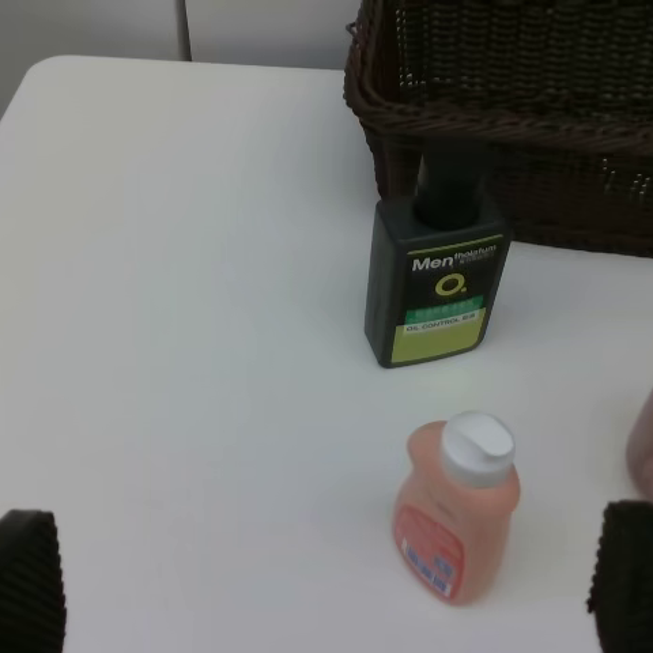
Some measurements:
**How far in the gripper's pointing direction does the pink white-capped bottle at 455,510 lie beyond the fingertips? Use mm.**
215 mm

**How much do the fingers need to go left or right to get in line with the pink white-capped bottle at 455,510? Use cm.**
Right: 7 cm

